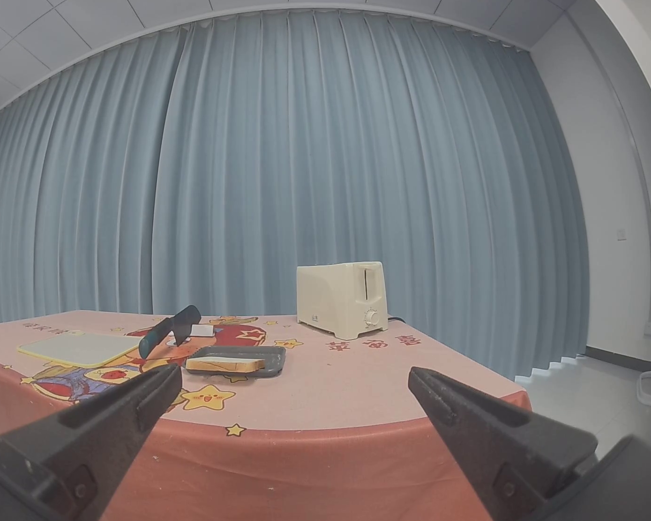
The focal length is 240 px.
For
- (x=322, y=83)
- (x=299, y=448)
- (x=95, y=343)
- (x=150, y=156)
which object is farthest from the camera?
(x=322, y=83)

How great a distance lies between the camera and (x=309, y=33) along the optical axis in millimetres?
1317

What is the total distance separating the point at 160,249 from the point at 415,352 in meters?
1.325

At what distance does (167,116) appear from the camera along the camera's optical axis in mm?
1174

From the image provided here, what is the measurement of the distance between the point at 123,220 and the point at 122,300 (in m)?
0.488

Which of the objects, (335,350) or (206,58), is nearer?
(335,350)

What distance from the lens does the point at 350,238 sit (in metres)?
1.307

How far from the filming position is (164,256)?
117.3 cm

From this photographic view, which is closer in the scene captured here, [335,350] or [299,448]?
[299,448]

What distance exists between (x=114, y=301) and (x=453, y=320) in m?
2.026

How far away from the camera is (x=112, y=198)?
3.778 feet

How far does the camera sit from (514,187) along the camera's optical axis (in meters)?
1.396

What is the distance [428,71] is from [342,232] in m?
1.340

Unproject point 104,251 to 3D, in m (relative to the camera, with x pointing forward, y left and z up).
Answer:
(1.144, 1.356, 0.042)

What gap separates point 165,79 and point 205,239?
1.209 metres

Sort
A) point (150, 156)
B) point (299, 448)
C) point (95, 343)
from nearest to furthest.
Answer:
point (299, 448) < point (95, 343) < point (150, 156)

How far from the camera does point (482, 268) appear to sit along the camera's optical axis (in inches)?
53.72

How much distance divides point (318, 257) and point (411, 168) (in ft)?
2.472

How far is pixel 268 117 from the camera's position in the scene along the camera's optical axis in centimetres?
127.8

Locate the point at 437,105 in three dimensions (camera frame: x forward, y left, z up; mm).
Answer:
(1372, -765, 1007)

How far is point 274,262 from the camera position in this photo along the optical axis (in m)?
1.245

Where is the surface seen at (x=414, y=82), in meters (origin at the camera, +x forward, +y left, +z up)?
(1.369, -0.626, 1.179)
